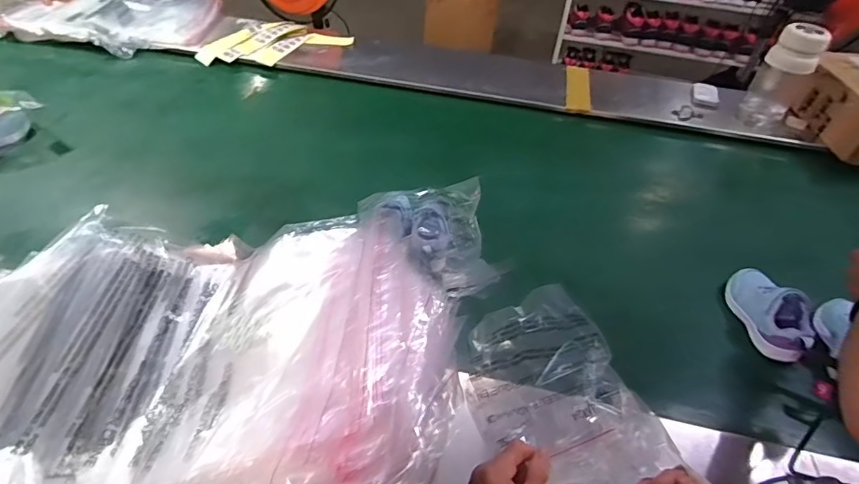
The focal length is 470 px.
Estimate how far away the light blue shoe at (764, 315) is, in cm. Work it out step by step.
Edges: (739, 270), (799, 360)
Real span across the line of sight ≈ 16.2 cm
Apparent span = √((799 − 739)² + (360 − 270)²) = 108 px
Depth = focal length × real span ÷ apparent span = 470 × 16.2 ÷ 108 = 70.5 cm
